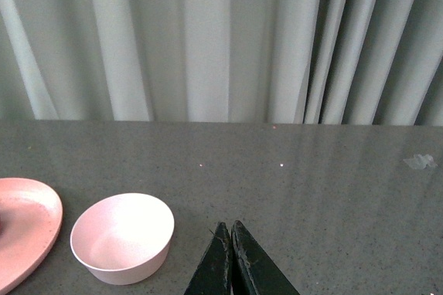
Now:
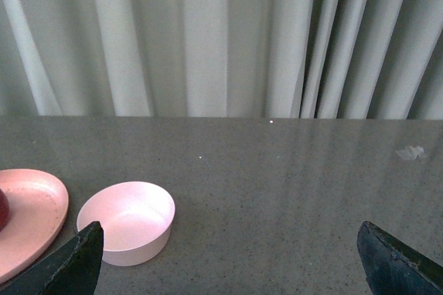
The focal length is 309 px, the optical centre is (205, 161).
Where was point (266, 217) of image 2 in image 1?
[269, 231]
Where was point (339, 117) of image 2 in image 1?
[344, 123]
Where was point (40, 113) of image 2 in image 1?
[36, 117]
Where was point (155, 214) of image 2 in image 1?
[153, 229]
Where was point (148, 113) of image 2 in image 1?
[147, 118]
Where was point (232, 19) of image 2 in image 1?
[234, 22]
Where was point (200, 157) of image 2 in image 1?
[201, 164]
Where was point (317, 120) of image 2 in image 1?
[321, 126]
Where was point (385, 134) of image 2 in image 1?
[392, 141]
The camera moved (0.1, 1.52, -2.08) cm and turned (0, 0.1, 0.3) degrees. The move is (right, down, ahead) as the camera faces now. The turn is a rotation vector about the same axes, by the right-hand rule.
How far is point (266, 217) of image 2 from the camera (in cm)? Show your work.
In image 1: (269, 231)
Lens distortion: small
With the camera's turn undone = (269, 231) rotated by (0, -0.1, -0.3) degrees = (269, 231)
Disparity in y = 231 - 217 = 14 px
Pixels from centre = 231 - 161 = 70 px
Depth = (focal length * move down - pixels from centre * move ahead) / disparity = (309 * 1.52 - 70 * (-2.08)) / 14 = (469.68 - (-145.6)) / 14 = 615.28 / 14 = 43.9 cm
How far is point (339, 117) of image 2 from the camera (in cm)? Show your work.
In image 1: (344, 123)
Lens distortion: small
With the camera's turn undone = (344, 123) rotated by (0, -0.1, -0.3) degrees = (343, 122)
Disparity in y = 122 - 117 = 5 px, too small to triangulate
Estimated depth ≈ 72.0 cm
